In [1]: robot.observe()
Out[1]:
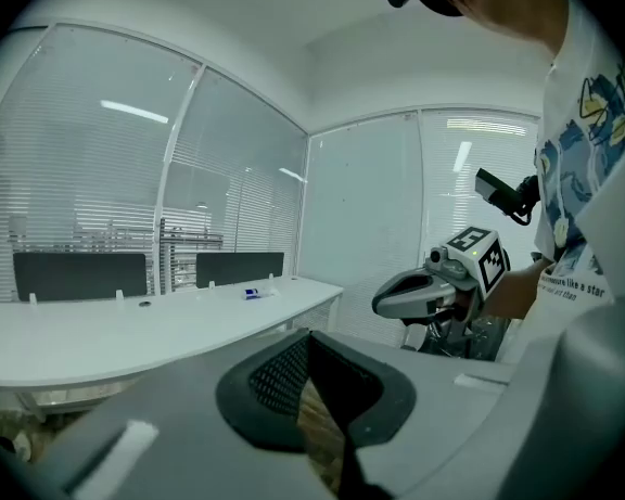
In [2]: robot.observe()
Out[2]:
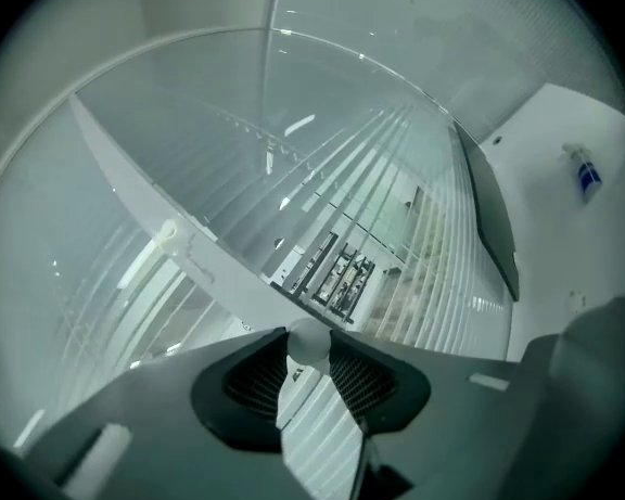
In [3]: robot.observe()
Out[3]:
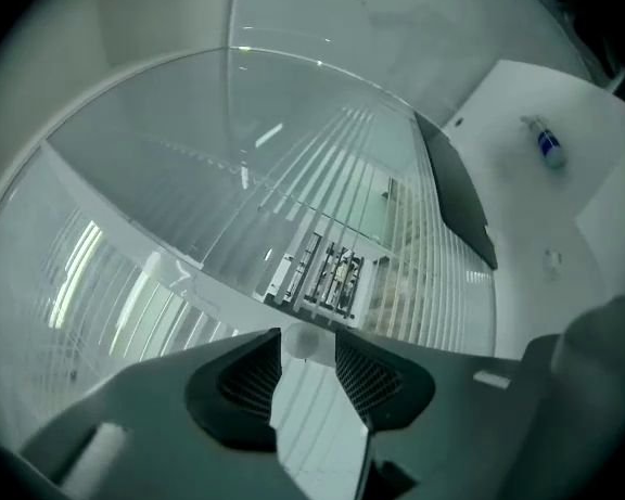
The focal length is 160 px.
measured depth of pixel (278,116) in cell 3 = 12.3 inches
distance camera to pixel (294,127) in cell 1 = 61.0 inches
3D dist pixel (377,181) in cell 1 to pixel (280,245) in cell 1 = 41.7 inches
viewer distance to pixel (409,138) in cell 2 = 12.2 inches
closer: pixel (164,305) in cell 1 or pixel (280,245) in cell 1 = pixel (164,305) in cell 1
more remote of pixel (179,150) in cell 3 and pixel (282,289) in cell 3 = pixel (179,150) in cell 3
